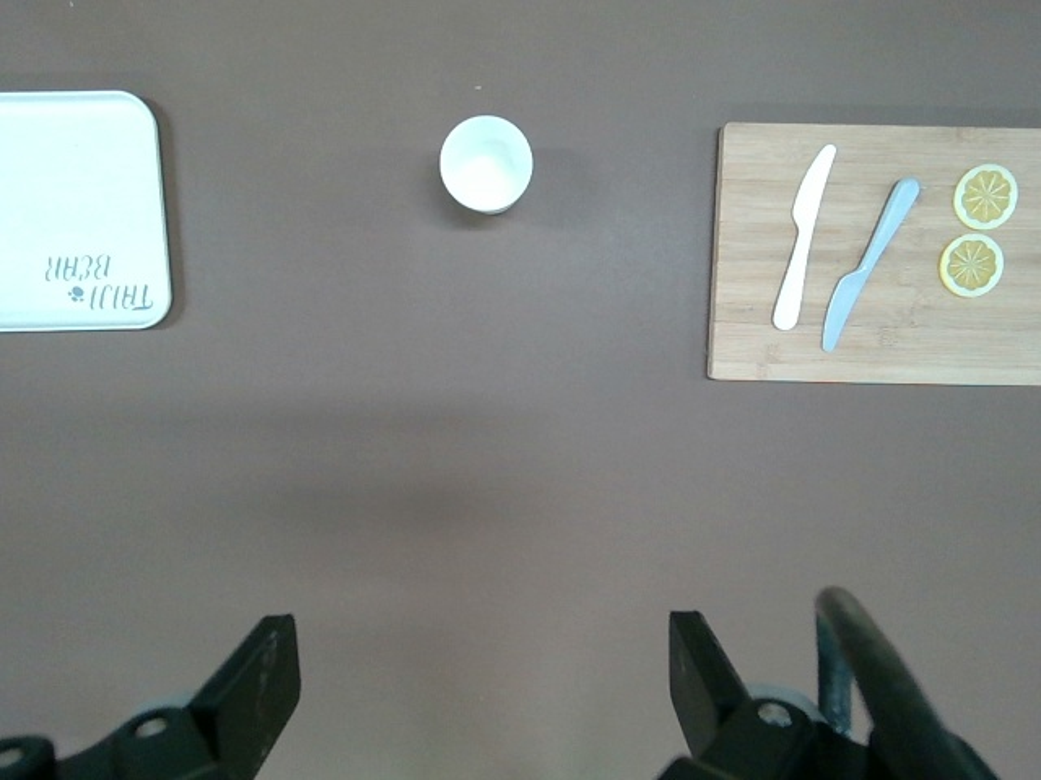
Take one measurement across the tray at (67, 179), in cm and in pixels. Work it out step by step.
Actual size ≈ 22.5 cm
Edge pixels: (87, 91), (87, 330)
Apparent size = 330 - 91 = 239 px
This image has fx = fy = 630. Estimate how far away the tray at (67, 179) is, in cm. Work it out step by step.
Distance from the camera = focal length * actual size / apparent size = 630 * 22.5 / 239 = 59.3 cm
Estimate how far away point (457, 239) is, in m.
0.60
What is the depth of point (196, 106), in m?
0.59
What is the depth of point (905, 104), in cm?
58.2
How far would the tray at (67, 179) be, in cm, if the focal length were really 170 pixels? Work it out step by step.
Distance from the camera = focal length * actual size / apparent size = 170 * 22.5 / 239 = 16.0 cm
